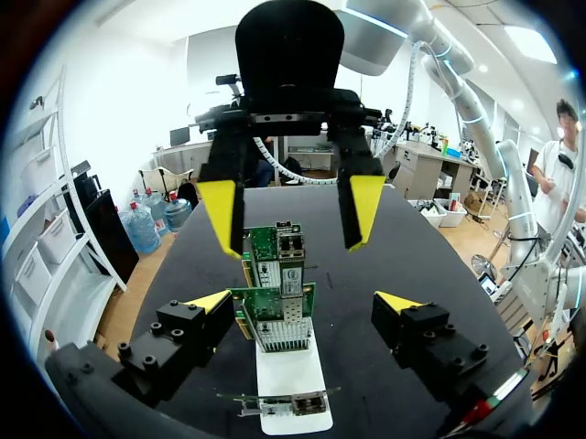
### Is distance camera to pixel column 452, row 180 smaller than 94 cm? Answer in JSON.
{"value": false}

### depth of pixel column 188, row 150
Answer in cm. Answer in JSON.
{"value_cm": 259}

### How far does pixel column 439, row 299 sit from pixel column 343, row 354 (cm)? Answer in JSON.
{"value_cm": 21}

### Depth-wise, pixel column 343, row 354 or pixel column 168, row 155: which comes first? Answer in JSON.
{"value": "pixel column 343, row 354"}

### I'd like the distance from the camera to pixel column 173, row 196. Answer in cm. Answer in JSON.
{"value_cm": 129}

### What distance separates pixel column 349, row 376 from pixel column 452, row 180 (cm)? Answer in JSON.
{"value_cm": 250}

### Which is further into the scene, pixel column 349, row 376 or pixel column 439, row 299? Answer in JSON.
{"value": "pixel column 439, row 299"}

